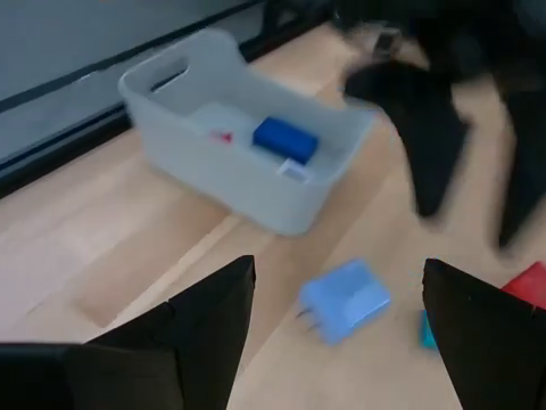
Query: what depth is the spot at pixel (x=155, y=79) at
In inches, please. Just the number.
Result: 13.7
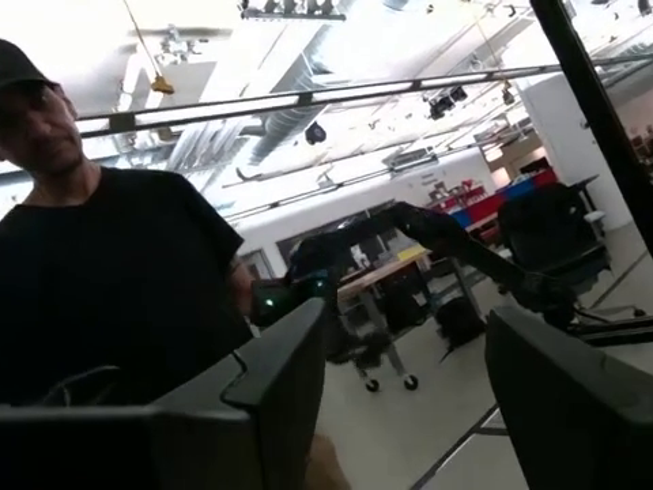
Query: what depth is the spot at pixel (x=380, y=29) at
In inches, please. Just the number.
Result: 131.5
